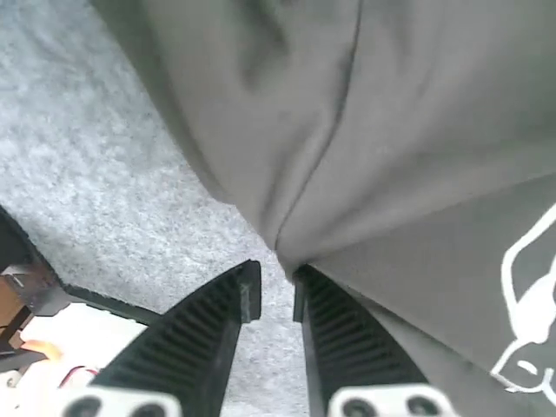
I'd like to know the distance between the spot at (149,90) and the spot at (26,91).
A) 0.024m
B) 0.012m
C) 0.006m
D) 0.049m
D)
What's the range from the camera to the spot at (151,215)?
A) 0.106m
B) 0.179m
B)
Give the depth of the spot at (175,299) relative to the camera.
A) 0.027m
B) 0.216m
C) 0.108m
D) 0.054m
B)
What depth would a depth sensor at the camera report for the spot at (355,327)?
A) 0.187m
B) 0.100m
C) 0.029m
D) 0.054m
B)
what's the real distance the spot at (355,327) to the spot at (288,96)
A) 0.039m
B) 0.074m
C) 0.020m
B)
